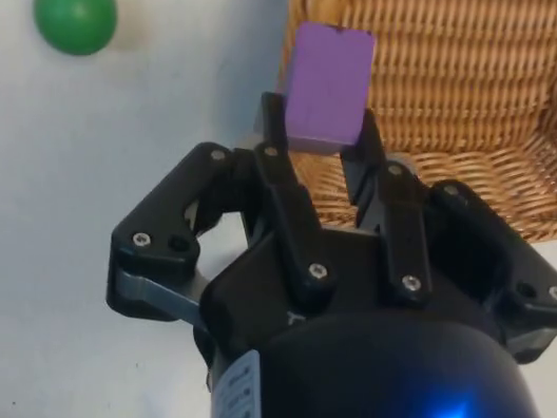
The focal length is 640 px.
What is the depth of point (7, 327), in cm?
53.3
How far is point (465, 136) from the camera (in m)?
0.390
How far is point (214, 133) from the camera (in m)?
0.411
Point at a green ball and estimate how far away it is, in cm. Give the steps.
Pixel: (74, 11)
Endpoints: (33, 10), (117, 10)
Apparent size = 117 - 33 = 84 px
Physical size ~ 4.3 cm
Distance = focal length * physical size / apparent size = 640 * 4.3 / 84 = 32.8 cm
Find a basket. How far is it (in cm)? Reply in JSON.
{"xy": [452, 56], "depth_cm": 35.8}
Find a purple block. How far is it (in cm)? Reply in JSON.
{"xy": [327, 87], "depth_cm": 21.1}
